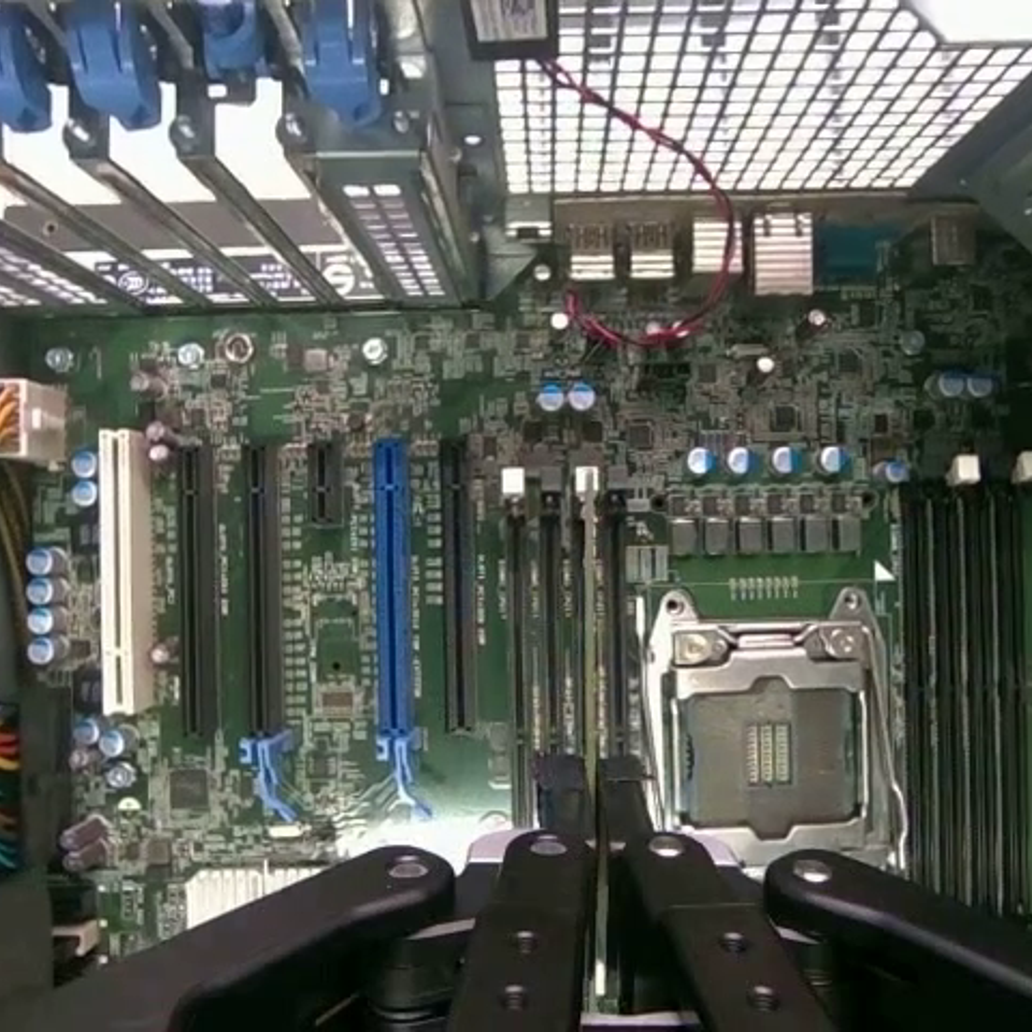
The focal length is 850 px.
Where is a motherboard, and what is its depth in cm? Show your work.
Pixel: (396, 557)
Endpoints: (53, 641), (904, 558)
Size in pixels = √((904 − 53)² + (641 − 558)²) = 855 px
Actual size ≈ 27.1 cm
Distance = focal length × actual size / size in pixels = 850 × 27.1 / 855 = 26.9 cm
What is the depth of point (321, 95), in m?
0.15
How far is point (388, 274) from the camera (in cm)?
23.4
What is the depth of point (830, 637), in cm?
26.3
